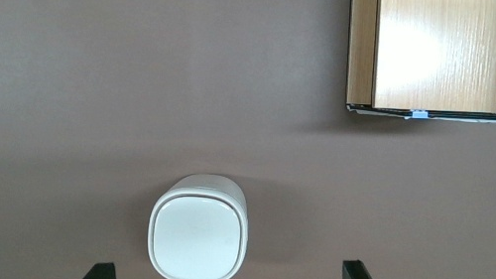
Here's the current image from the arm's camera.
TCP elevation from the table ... 48.9 centimetres
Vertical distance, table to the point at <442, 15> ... 14.1 centimetres
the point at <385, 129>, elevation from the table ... 0.0 centimetres
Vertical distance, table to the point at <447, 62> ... 14.2 centimetres
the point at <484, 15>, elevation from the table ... 14.0 centimetres
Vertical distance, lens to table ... 63.9 centimetres
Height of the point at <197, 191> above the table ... 13.0 centimetres
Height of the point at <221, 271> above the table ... 13.7 centimetres
